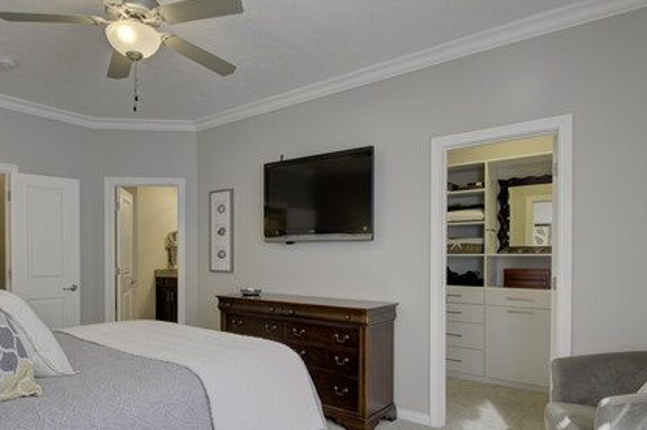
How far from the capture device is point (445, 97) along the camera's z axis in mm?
3360

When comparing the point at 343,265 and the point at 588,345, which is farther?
the point at 343,265

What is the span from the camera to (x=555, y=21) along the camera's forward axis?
2953 millimetres

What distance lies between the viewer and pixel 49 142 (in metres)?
4.22

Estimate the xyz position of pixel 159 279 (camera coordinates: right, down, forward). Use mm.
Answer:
(-2335, 923, 6217)

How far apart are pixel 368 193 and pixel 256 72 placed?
1.27 meters

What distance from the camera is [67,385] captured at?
4.81 ft

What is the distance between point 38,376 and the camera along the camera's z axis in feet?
5.12

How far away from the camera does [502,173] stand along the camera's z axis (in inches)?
189

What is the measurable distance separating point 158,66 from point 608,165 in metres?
2.99

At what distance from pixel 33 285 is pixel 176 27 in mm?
2610

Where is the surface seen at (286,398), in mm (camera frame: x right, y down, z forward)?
(-168, 806, 1923)

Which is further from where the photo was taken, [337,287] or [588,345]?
[337,287]

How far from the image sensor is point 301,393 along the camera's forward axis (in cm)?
202

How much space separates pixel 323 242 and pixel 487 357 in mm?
1984

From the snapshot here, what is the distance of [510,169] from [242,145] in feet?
8.73

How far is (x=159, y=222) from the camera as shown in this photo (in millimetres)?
6565

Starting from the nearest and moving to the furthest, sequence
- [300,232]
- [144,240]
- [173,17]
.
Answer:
1. [173,17]
2. [300,232]
3. [144,240]

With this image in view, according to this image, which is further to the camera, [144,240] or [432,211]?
[144,240]

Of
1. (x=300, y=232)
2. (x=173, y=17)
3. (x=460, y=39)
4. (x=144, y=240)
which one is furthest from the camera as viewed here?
(x=144, y=240)

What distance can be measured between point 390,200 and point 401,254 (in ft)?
1.37

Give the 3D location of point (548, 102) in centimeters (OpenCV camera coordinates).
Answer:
(133, -66, 298)

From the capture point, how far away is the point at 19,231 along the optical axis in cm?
377
